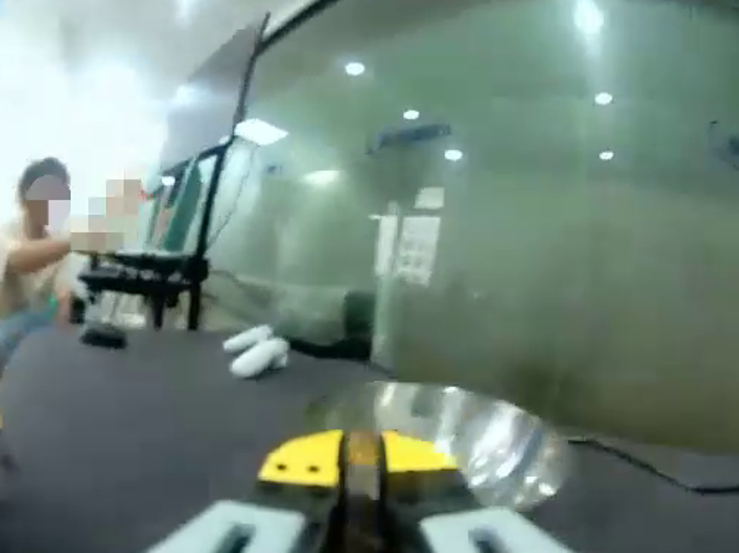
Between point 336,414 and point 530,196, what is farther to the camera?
point 530,196

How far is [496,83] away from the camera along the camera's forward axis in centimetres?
54.4

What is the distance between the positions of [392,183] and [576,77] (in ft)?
1.65

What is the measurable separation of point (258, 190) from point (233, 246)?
0.29 m

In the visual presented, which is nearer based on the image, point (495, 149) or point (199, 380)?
point (199, 380)

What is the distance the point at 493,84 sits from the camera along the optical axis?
1.802 ft

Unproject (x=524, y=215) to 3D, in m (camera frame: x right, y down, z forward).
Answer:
(0.283, -0.114, 0.508)

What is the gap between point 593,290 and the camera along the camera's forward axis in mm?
412

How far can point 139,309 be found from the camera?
1485 millimetres

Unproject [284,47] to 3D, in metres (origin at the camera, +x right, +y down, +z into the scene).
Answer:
(-0.425, -1.189, 1.233)

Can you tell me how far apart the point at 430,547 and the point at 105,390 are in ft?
1.41

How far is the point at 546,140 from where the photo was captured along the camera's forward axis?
0.48 m

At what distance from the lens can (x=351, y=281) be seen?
791mm

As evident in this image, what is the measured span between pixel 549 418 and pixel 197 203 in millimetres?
1052

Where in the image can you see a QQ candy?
[361,447]

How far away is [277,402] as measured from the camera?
39.6cm

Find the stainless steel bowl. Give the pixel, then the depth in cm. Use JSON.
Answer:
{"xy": [470, 437], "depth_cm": 24.3}

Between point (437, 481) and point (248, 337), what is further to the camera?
point (248, 337)

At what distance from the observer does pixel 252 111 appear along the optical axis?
4.342 feet
